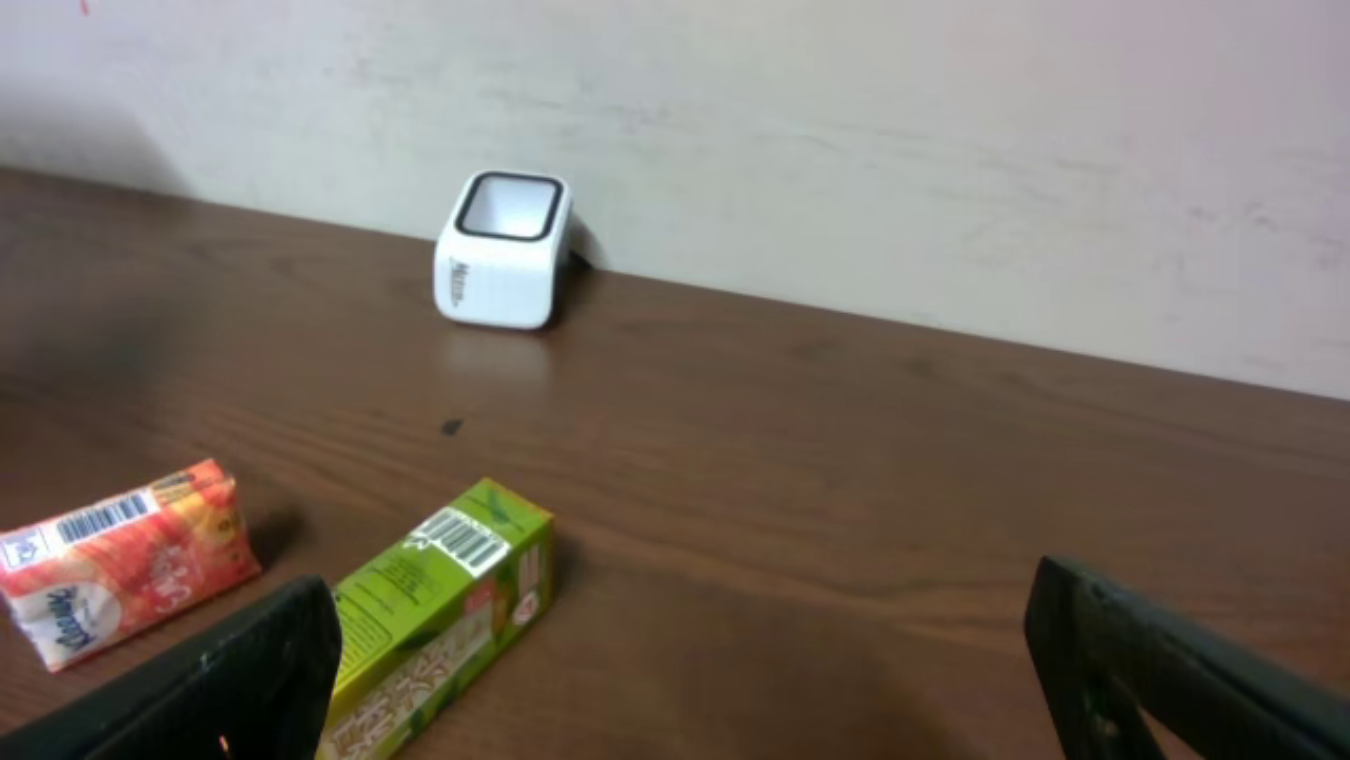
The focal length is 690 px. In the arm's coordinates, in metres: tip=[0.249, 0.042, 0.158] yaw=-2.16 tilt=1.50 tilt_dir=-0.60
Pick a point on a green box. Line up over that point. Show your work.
Green box: pixel (444, 600)
Where the gripper would land: below the image
Offset right in the image ≈ -0.064 m
Offset up in the image ≈ 0.093 m
Image right, in the arm's axes = (cos(yaw), sin(yaw)) = (cos(-2.16), sin(-2.16)) = (-0.556, -0.831)
Image up, in the arm's axes = (-sin(yaw), cos(yaw)) = (0.831, -0.556)
Move = offset right × image right + offset up × image up = -0.064 × (-0.556, -0.831) + 0.093 × (0.831, -0.556) = (0.113, 0.001) m
Goal = tip + move = (0.249, 0.042) + (0.113, 0.001) = (0.362, 0.043) m
Length of the move = √(0.113² + 0.001²) = 0.113 m
Lined up before moving (within 0.02 m)? 0.113 ≥ 0.02, so no
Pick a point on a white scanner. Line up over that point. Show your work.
White scanner: pixel (503, 235)
Where the gripper would land: below the image
Offset right in the image ≈ -0.113 m
Offset up in the image ≈ 0.409 m
Image right, in the arm's axes = (cos(yaw), sin(yaw)) = (cos(-2.16), sin(-2.16)) = (-0.556, -0.831)
Image up, in the arm's axes = (-sin(yaw), cos(yaw)) = (0.831, -0.556)
Move = offset right × image right + offset up × image up = -0.113 × (-0.556, -0.831) + 0.409 × (0.831, -0.556) = (0.403, -0.134) m
Goal = tip + move = (0.249, 0.042) + (0.403, -0.134) = (0.652, -0.092) m
Length of the move = √(0.403² + (-0.134)²) = 0.425 m
Lined up before moving (within 0.02 m)? 0.425 ≥ 0.02, so no
